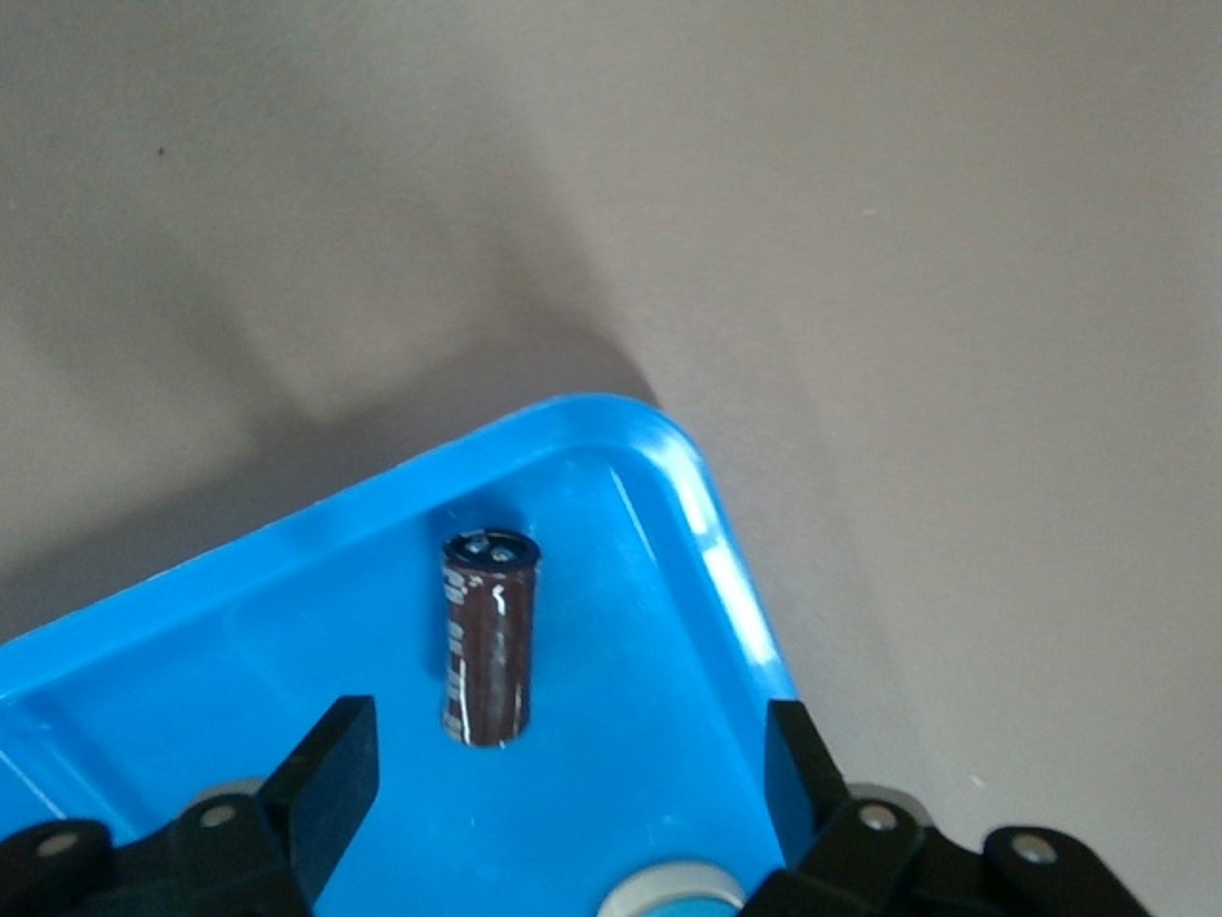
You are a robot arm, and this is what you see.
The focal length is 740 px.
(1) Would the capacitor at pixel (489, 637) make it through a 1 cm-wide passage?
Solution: No
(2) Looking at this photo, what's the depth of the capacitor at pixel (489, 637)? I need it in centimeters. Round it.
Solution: 21
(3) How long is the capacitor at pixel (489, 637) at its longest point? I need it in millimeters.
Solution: 68
